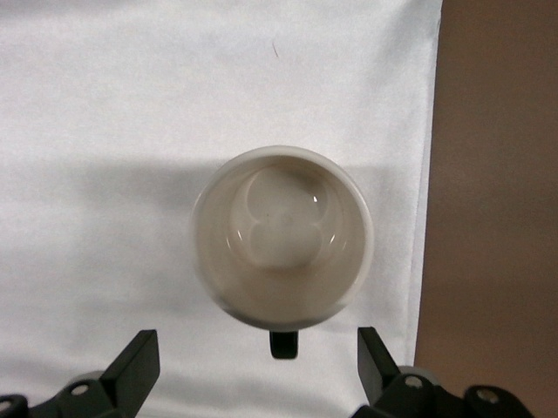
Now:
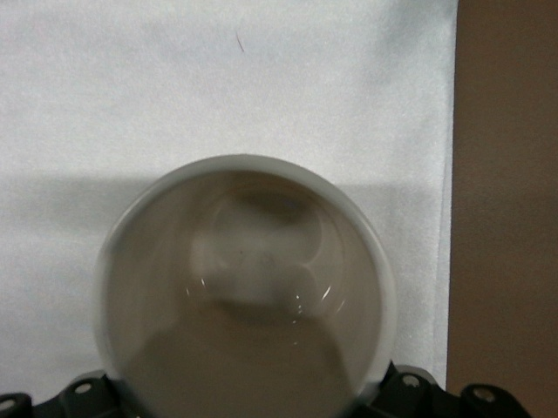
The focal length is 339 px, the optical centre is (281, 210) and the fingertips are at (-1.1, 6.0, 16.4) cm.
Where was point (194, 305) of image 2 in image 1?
[236, 253]
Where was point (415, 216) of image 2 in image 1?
[401, 182]
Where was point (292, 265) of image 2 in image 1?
[305, 224]
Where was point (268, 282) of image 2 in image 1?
[287, 237]
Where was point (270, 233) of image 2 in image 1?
[290, 200]
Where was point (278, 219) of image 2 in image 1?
[296, 190]
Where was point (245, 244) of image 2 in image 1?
[271, 209]
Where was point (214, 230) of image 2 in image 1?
[248, 198]
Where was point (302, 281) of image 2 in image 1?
[311, 236]
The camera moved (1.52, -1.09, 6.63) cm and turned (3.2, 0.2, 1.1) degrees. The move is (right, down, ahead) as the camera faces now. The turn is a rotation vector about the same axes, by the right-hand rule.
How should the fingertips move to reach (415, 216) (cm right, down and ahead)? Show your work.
Same point in image 1: (401, 182)
Lens distortion: small
Without the rotation = (401, 182) rotated by (-3.2, -0.2, -1.1) degrees = (399, 199)
Disparity in y = 199 − 216 = -17 px
Pixels from centre = 199 − 210 = -11 px
Depth = (focal length × move down − pixels from centre × move ahead) / disparity = (339 × (-1.09) − (-11) × 6.63) / (-17) = (-369.51 − (-72.93)) / (-17) = -296.58 / (-17) = 17.4 cm
Right of the camera = (x − centre x) × depth / focal length = (415 − 281) × 17.4 / 339 = 6.9 cm
Down from the camera = (y − centre y) × depth / focal length = (216 − 210) × 17.4 / 339 = 0.3 cm
From the fingertips = (right, down, depth) − fingertips = (6.9, 0.3, 17.4) − (-1.1, 6.0, 16.4) = (8.0, -5.7, 1.0) cm
Between the fingers? no
